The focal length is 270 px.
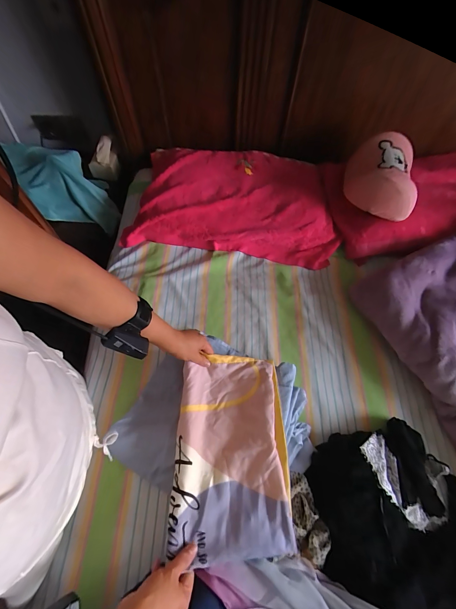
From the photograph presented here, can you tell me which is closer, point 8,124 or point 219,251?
point 219,251

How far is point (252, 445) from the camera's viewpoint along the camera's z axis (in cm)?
52.4

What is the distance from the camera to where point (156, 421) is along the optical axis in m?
0.578

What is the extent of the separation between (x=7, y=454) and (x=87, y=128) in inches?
47.02

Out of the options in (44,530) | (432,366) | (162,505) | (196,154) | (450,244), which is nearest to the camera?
(44,530)

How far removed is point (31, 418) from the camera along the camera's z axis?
269mm

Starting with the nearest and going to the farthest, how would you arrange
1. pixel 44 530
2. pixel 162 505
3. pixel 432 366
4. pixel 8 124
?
1. pixel 44 530
2. pixel 162 505
3. pixel 432 366
4. pixel 8 124

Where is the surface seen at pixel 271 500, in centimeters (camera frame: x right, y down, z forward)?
(7.8, 35.5, 48.6)

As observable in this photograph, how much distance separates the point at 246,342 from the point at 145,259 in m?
0.393

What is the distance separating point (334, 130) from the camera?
103.3cm

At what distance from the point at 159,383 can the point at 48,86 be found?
3.364 ft

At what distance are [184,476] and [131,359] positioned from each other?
0.338 m

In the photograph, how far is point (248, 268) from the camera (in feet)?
2.742

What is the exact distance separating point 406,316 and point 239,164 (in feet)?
2.256

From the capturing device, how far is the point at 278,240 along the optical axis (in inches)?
32.57

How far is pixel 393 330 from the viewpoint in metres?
0.676

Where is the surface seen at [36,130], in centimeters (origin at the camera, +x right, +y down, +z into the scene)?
(-71.4, -64.9, 100.1)

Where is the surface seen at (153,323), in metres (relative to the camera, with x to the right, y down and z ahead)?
(-0.132, 0.034, 0.477)

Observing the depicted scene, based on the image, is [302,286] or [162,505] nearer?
[162,505]

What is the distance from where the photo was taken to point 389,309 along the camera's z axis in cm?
68.5

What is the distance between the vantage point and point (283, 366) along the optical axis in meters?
0.650

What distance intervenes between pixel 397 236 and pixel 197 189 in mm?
626

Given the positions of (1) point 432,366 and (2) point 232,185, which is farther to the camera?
(2) point 232,185
